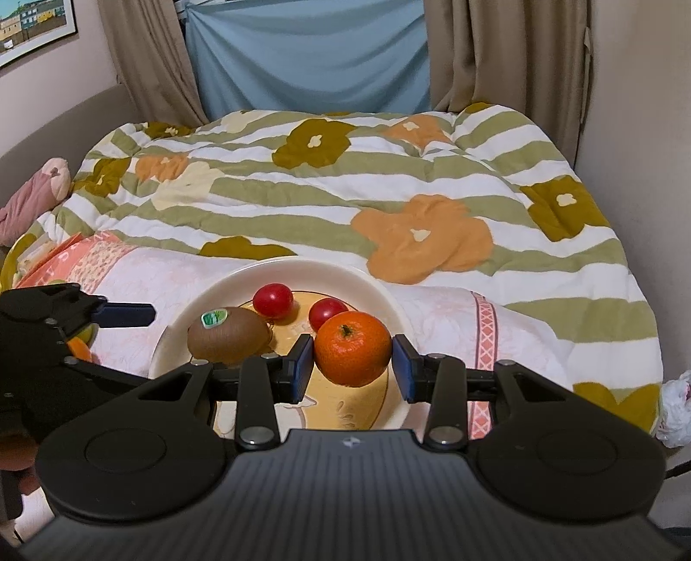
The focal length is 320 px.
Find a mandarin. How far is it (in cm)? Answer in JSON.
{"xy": [351, 348], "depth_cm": 12.7}
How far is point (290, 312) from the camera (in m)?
0.27
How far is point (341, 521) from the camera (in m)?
0.04
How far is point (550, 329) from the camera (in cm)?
25.3
